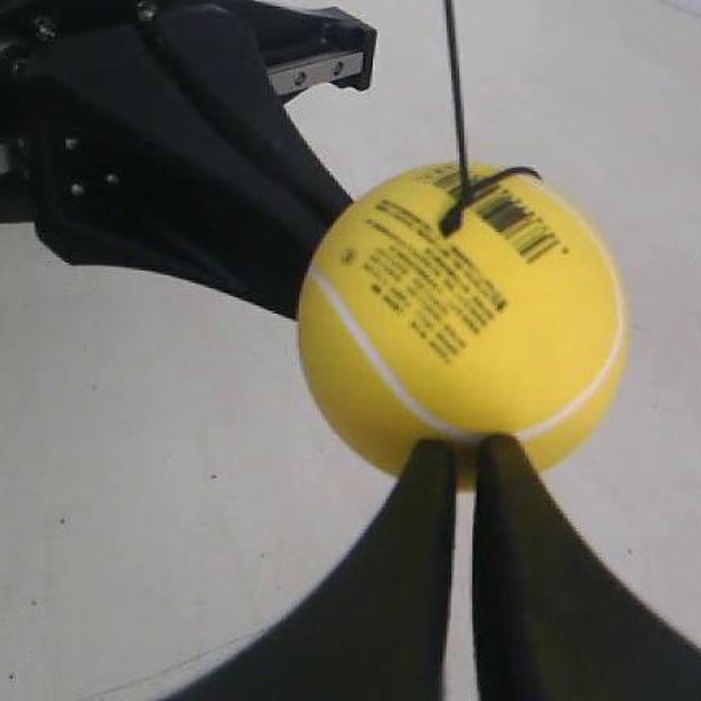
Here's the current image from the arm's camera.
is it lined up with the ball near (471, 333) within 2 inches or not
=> Yes
